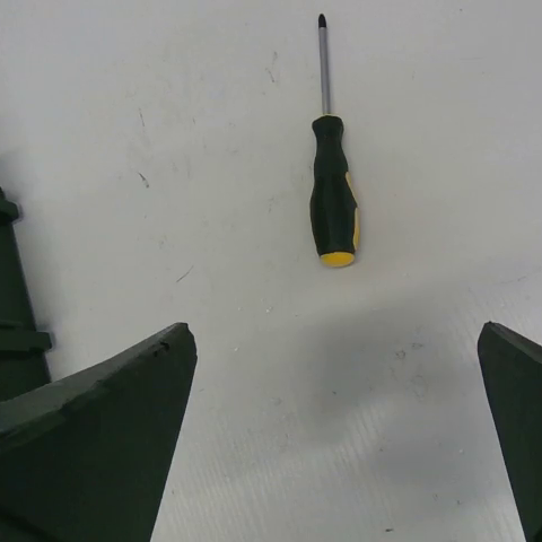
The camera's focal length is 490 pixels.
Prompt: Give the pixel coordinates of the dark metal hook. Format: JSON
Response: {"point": null}

Prompt: Locate a screwdriver and estimate the distance from the camera (millimetres). Format: JSON
Response: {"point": [333, 198], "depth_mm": 251}

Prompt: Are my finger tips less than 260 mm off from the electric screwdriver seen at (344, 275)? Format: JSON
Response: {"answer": null}

